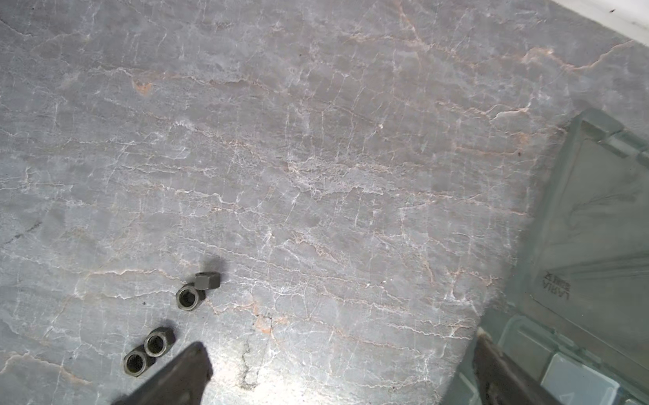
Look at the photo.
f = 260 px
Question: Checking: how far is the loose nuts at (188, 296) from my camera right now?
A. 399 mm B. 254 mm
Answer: B

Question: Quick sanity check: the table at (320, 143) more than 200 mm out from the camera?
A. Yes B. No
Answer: A

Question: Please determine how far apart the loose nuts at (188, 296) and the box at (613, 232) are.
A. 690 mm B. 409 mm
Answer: B

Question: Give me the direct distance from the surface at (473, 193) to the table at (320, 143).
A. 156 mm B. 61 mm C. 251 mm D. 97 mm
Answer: A

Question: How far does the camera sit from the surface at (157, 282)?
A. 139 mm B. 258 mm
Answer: B

